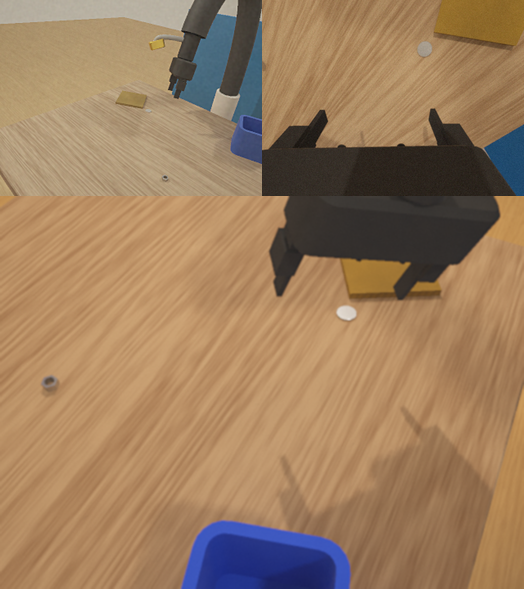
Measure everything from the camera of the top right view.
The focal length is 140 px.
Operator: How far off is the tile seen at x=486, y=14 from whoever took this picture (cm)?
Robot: about 16.4cm
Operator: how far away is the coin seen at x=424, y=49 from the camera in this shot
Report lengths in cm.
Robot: about 19.4cm
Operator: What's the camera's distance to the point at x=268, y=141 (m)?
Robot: about 0.328m
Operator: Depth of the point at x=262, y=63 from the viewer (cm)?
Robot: about 25.4cm
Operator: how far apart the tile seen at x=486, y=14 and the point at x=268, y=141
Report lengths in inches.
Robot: about 18.6in
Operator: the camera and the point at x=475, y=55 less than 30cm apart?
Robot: yes
